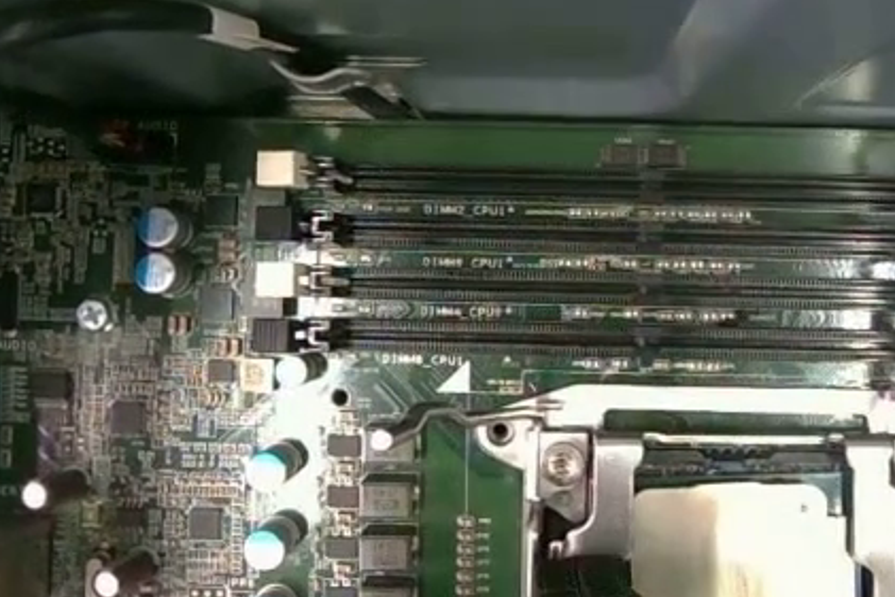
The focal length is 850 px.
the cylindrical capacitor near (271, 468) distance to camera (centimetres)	16
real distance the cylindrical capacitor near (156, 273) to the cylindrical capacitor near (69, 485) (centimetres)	5
